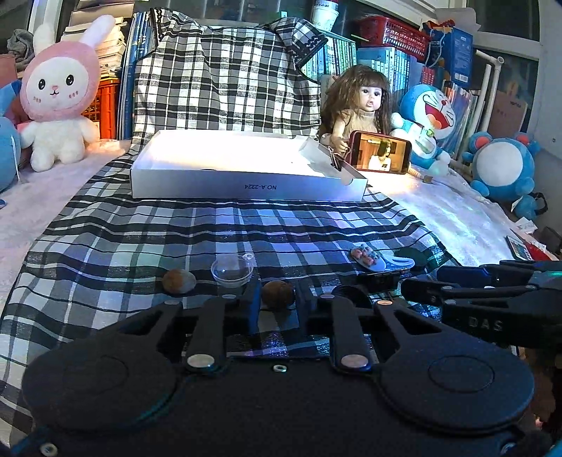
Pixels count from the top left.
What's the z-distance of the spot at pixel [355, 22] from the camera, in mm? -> 639 mm from the camera.
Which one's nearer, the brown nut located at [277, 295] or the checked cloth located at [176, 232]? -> Going with the brown nut.
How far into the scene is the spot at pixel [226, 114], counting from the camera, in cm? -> 48.2 cm, roughly.
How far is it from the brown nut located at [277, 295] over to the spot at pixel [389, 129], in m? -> About 0.534 m, straight-line.
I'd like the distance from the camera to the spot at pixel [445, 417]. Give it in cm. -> I'd say 3.3 cm.
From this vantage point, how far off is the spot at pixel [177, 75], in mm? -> Estimated at 427 mm.
